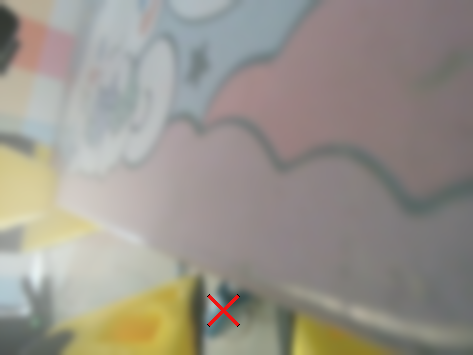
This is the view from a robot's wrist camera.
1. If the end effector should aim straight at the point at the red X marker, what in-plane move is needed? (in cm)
0.6 centimeters left, then 2.7 centimeters down
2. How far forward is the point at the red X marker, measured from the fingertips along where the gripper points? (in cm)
1.7 centimeters
